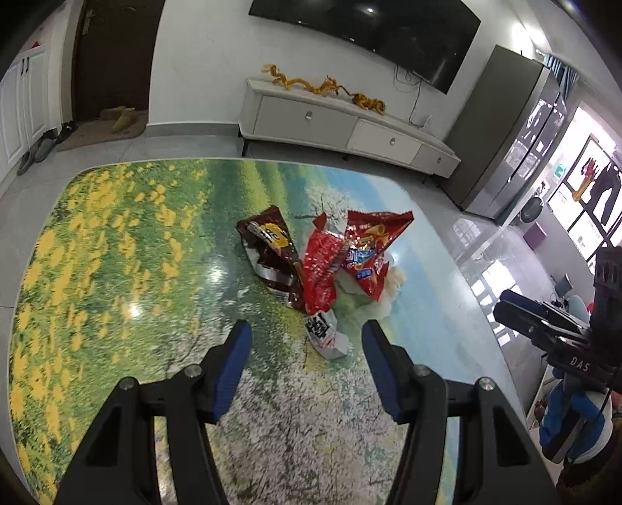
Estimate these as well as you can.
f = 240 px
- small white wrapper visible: Yes.
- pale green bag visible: No.
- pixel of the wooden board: No wooden board visible.
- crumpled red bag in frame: Yes.
